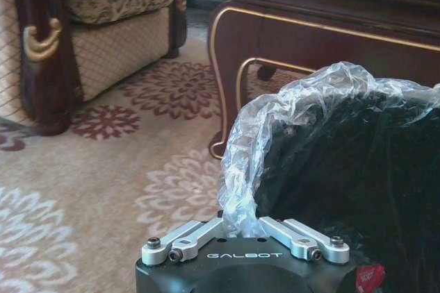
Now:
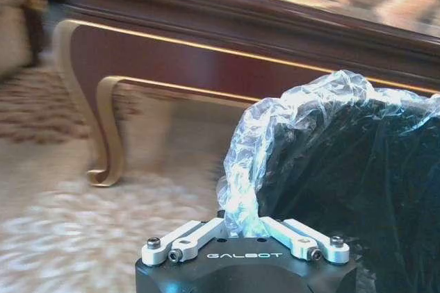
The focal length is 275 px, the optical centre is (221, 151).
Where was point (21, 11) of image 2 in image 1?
[168, 10]
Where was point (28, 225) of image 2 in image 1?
[163, 178]
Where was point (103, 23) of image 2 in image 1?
[247, 9]
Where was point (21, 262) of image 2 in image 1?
[158, 204]
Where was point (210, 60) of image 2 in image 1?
[341, 42]
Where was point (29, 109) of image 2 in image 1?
[165, 90]
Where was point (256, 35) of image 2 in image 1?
[397, 15]
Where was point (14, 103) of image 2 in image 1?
[155, 84]
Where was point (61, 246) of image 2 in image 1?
[186, 199]
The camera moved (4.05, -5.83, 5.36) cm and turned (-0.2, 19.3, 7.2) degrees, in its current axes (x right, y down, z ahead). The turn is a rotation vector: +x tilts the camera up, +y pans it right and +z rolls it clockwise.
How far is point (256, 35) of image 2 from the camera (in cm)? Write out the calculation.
Match in image 1: (397, 15)
Lens distortion: small
With the camera's turn undone = (397, 15) rotated by (0.2, -19.3, -7.2) degrees = (271, 18)
Shift in y = 18 - 35 = -17 px
Pixels from centre = 18 - 151 = -133 px
Depth = (focal length * move down - pixels from centre * move ahead) / shift = (275 * (-5.83) - (-133) * 5.36) / (-17) = (-1603.25 - (-712.88)) / (-17) = -890.37 / (-17) = 52.4 cm
